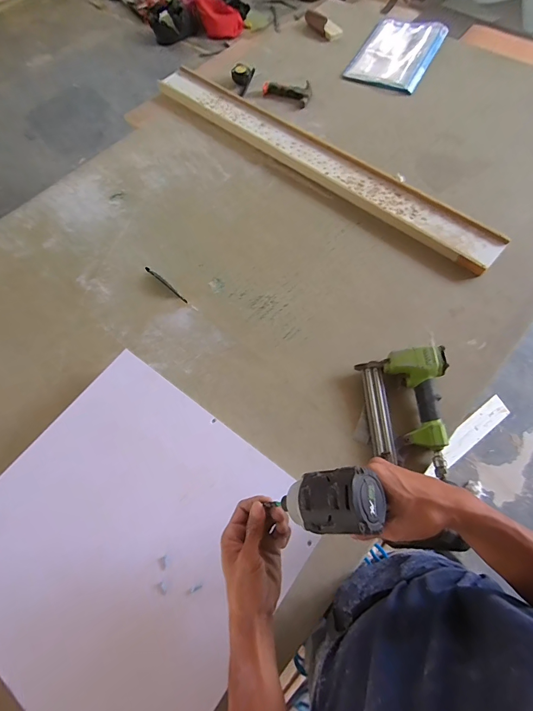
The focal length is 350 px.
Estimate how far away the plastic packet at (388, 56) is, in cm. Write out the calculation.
Edge pixels: (342, 76), (448, 28)
Actual span ≈ 39.9 cm
Span in the image = √((448 - 342)² + (76 - 28)²) = 116 px
Distance from the camera = focal length × actual span / span in the image = 350 × 39.9 / 116 = 120.4 cm
